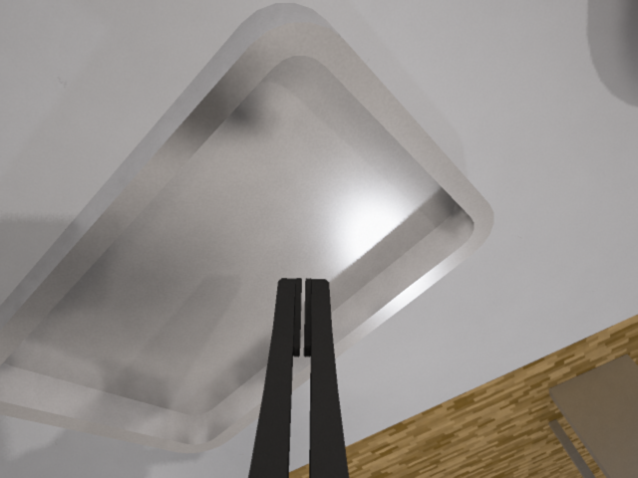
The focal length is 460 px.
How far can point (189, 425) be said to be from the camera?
0.22m

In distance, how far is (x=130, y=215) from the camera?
128mm

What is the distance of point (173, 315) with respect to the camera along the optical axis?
0.580 feet

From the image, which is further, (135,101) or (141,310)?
(141,310)

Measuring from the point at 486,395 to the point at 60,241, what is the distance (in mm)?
2315

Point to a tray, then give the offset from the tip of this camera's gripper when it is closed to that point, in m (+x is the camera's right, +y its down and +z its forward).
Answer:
(230, 241), offset (-0.027, -0.010, 0.042)

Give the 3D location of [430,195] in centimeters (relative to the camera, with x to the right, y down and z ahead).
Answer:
(4.1, -1.6, 17.0)

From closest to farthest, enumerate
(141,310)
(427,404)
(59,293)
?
(59,293) → (141,310) → (427,404)

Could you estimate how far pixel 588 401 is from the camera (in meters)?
2.17

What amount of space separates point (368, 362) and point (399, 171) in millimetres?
115

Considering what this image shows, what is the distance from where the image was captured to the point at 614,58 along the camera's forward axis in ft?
0.51

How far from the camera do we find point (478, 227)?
165mm

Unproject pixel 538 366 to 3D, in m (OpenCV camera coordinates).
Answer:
(0.996, 0.580, 2.105)

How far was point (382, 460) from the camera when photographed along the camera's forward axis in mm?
2342

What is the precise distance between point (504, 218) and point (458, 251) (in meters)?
0.04

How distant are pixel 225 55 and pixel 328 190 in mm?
57

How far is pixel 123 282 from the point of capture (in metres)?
0.16

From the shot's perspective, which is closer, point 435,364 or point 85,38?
point 85,38
